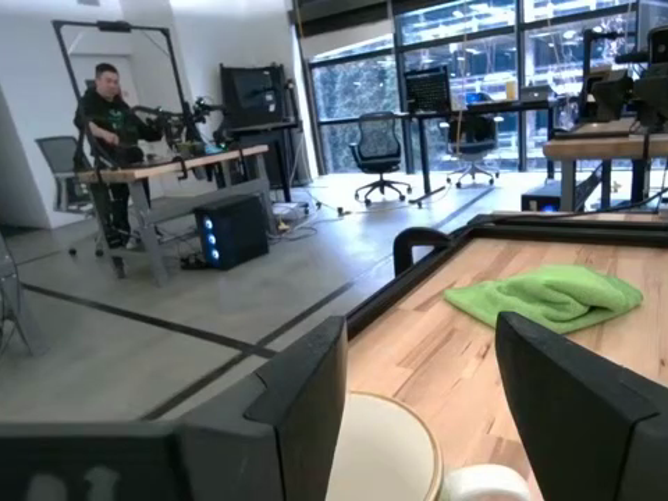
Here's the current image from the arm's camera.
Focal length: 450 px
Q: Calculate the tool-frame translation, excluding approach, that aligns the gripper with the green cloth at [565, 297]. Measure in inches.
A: Right by 7.2 inches, down by 5.6 inches
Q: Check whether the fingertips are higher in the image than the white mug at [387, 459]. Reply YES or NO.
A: YES
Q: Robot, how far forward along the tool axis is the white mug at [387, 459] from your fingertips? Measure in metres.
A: 0.047 metres
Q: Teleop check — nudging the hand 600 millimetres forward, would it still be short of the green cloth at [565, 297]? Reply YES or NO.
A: NO
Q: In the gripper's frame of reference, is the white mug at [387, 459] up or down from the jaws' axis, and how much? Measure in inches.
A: Down by 3.4 inches
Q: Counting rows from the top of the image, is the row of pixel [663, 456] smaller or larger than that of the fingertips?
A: Larger
